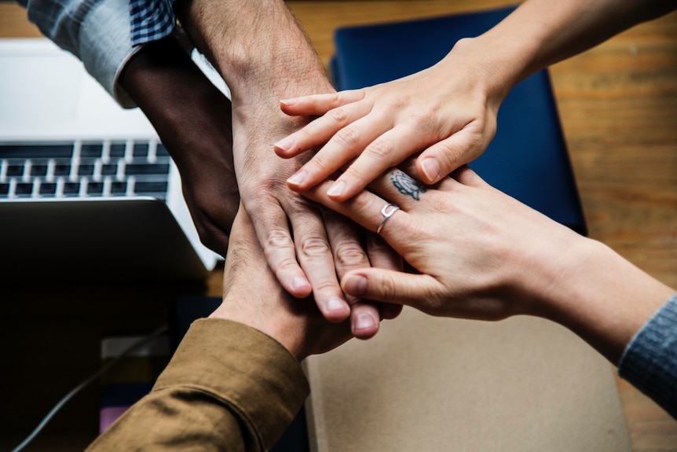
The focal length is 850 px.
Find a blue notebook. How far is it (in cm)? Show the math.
Pixel: (519, 115)
Edge pixels: (356, 26), (585, 224)
Span in pixels = sqrt((585 - 356)**2 + (224 - 26)**2) = 303 px
Physical span ~ 27.0 cm
Distance from the camera = focal length * physical span / span in pixels = 850 * 27.0 / 303 = 75.7 cm
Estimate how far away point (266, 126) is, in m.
0.639
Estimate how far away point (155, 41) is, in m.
0.669
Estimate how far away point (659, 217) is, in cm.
78.6
